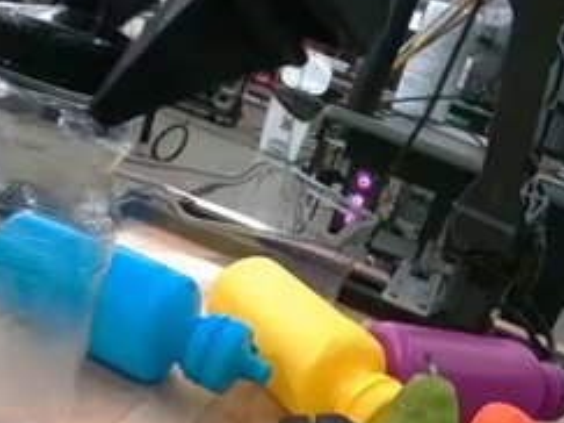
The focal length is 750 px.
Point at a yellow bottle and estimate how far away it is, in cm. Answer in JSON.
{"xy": [321, 352], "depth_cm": 46.7}
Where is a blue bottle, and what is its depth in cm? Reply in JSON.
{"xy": [156, 335], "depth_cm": 46.6}
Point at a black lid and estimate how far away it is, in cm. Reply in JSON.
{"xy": [42, 40], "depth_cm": 27.8}
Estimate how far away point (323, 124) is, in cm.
117.7
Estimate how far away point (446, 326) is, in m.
0.741
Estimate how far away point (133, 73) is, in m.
0.277
